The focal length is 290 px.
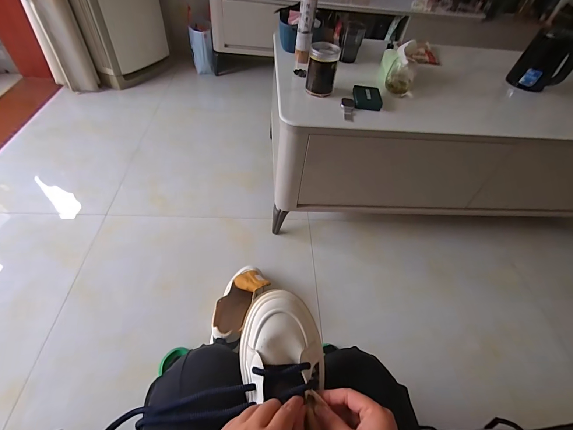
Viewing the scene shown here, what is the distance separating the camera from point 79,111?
1726 millimetres

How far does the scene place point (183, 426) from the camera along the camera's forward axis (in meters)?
0.33

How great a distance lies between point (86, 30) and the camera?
60.19 inches

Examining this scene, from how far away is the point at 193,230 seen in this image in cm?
106.5

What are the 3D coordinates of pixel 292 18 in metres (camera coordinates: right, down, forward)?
(0.023, -0.709, 1.053)

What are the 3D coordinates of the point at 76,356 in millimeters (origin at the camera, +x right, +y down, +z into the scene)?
(-590, 397, 820)

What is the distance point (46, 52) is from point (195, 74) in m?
0.80

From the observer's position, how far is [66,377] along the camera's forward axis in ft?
2.59

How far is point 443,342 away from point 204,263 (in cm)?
94.9

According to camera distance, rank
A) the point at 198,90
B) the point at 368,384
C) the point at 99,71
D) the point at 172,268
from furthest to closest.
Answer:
the point at 198,90 → the point at 99,71 → the point at 172,268 → the point at 368,384

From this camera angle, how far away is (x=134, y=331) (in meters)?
0.90

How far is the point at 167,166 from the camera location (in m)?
1.41

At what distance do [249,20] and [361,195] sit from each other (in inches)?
49.98

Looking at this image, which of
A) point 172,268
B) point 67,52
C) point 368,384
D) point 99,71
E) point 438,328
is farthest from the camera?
point 99,71

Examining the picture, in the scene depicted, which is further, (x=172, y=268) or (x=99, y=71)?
(x=99, y=71)

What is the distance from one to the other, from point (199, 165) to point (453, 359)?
139.0 centimetres

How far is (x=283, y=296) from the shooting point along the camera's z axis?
1.317ft

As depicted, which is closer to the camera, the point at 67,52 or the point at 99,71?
the point at 67,52

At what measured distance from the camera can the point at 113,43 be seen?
62.50 inches

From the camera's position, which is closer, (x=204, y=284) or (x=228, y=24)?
(x=204, y=284)

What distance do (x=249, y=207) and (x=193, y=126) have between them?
1.892 ft

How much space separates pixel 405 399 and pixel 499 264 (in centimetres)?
106.1

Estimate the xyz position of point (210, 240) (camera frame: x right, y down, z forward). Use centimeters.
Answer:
(-28.0, 9.6, 107.9)
